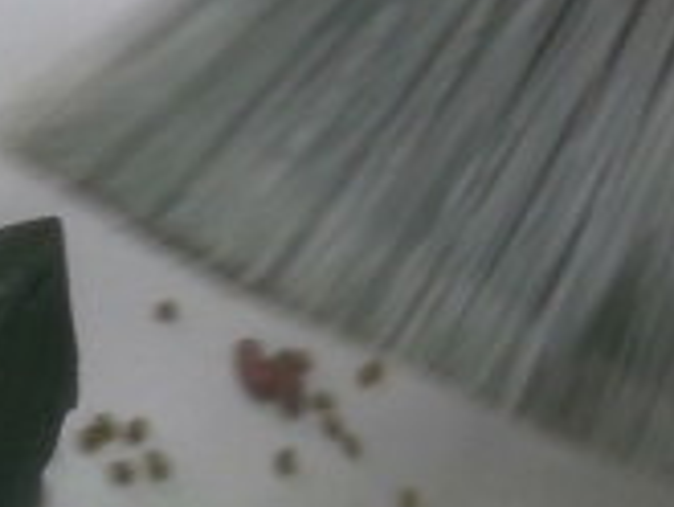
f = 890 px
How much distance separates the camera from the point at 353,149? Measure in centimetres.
10.5 centimetres

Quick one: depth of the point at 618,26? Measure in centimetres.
11.2 centimetres

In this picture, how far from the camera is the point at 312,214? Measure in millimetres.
104 millimetres

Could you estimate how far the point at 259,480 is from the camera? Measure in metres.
0.191 metres

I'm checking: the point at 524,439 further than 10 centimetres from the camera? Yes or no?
Yes

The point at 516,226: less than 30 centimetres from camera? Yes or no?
Yes

